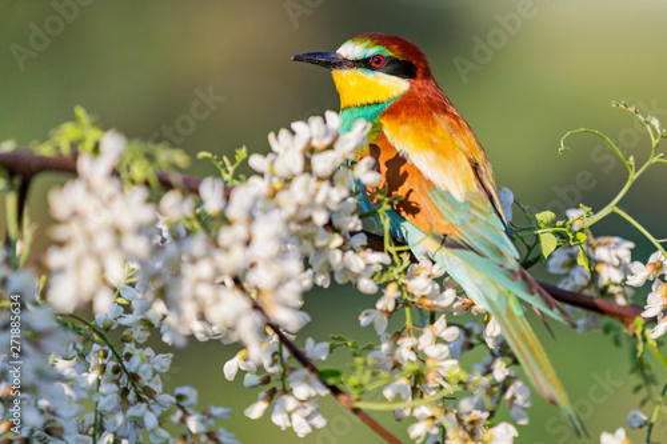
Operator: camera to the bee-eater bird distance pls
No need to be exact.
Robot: 22 inches
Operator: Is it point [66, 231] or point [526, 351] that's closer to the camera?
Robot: point [66, 231]
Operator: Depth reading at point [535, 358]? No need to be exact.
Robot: 18 inches
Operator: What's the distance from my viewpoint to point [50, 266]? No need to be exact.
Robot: 13 inches
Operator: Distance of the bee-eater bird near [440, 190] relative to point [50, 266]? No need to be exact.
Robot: 10 inches
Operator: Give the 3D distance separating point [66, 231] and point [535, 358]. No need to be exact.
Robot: 8 inches
